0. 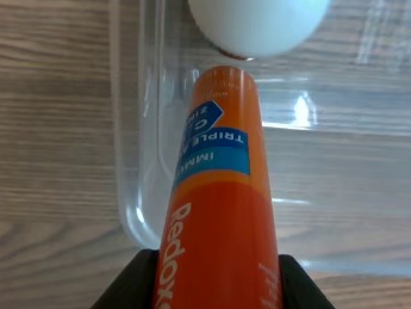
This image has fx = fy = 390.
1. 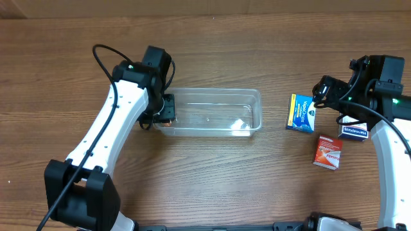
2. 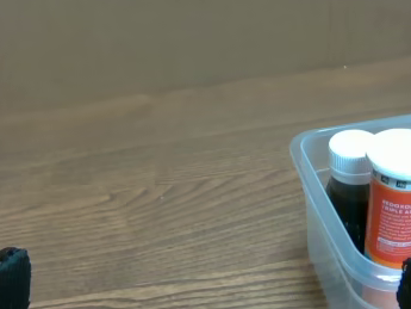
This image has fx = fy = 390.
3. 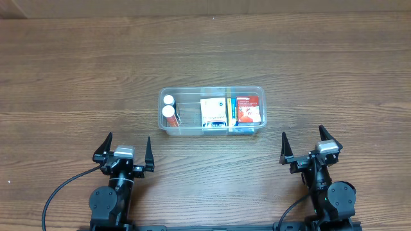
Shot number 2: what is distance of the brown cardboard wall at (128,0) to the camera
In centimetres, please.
52.8cm.
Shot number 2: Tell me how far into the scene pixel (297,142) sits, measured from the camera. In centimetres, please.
26.3cm.
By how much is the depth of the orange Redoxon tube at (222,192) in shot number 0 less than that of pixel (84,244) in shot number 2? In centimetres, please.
26.3cm.
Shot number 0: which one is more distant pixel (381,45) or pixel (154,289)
Pixel (381,45).
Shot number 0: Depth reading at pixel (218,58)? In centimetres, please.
19.4cm.
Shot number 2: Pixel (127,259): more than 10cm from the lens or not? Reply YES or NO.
YES.
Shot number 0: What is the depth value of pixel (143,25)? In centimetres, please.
18.8cm.
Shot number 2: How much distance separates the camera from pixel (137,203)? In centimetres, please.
38.7cm.
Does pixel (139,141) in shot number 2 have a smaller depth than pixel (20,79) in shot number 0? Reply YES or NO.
NO.
